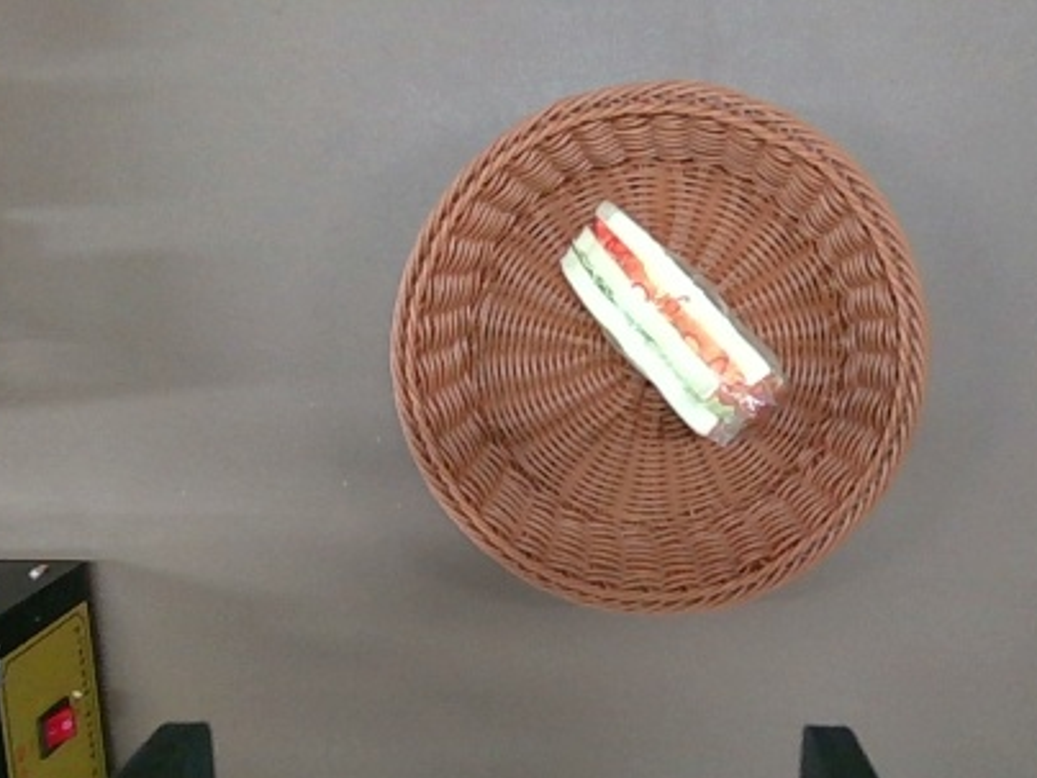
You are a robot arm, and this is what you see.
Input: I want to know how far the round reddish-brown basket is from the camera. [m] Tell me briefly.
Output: The distance between the lens and the round reddish-brown basket is 0.601 m.
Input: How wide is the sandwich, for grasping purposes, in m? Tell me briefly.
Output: The sandwich is roughly 0.052 m across.
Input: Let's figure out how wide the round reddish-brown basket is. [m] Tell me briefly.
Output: From the image, the width of the round reddish-brown basket is estimated at 0.290 m.
